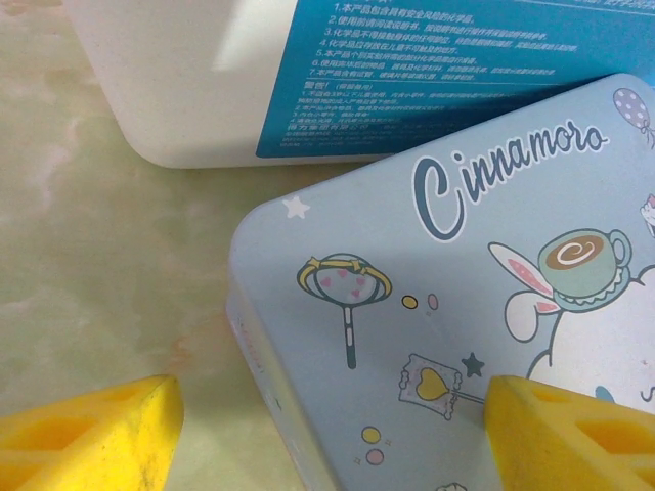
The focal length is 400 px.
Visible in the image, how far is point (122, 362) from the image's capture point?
0.450ft

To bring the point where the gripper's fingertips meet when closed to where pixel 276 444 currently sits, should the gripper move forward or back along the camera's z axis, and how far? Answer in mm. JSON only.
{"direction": "forward", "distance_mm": 47}

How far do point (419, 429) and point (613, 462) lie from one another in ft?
0.122

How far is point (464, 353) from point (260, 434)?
85mm

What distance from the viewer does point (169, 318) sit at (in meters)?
0.146

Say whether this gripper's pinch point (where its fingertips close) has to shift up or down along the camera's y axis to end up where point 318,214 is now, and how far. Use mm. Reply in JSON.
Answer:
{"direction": "up", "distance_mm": 37}

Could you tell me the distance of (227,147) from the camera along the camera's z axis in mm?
138

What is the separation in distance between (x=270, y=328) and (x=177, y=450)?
0.264 ft

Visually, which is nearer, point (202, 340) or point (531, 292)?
point (531, 292)

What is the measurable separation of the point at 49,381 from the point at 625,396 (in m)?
0.169

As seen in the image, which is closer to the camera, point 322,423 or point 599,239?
point 322,423

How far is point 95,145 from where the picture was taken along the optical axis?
15.9 cm

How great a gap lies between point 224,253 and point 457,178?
0.094 metres

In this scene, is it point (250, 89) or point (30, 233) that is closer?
point (250, 89)

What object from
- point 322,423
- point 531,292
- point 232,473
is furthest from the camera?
point 232,473

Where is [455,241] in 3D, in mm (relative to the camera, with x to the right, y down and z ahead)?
(33, -1, 102)

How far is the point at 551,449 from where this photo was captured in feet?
0.220

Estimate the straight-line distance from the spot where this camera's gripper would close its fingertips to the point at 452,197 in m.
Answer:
0.054

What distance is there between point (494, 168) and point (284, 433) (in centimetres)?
10.4

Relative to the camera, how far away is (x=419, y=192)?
104 mm

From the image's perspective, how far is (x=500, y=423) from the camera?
8.5 cm

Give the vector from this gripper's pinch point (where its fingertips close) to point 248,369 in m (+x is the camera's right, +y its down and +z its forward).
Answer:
(-0.030, 0.016, 0.053)

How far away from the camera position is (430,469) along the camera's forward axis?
8.5 cm

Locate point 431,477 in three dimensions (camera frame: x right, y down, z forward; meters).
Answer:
(0.022, 0.049, 0.084)

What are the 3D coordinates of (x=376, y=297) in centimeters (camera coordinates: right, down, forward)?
(1.1, 1.2, 9.3)

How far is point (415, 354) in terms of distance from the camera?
91 mm

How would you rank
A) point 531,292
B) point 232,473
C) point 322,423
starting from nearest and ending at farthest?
point 322,423 < point 531,292 < point 232,473
